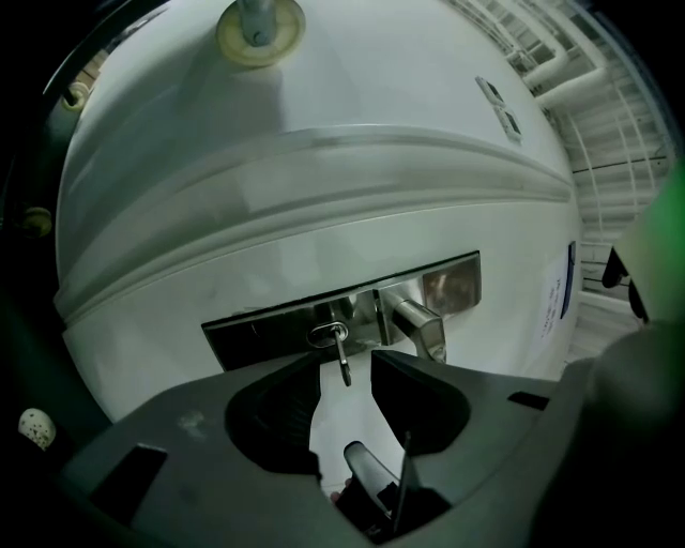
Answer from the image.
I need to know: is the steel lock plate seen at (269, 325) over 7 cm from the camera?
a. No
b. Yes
b. Yes
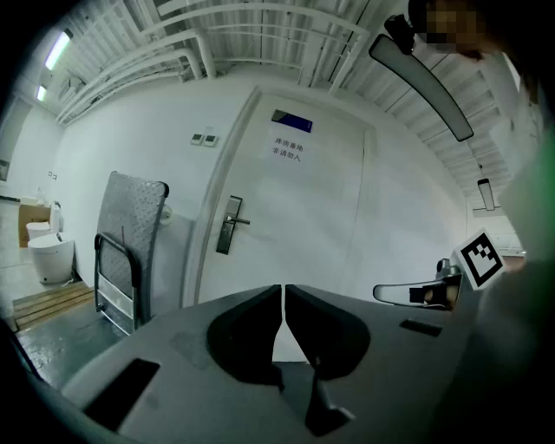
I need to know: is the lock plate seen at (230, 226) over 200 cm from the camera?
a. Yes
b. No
b. No
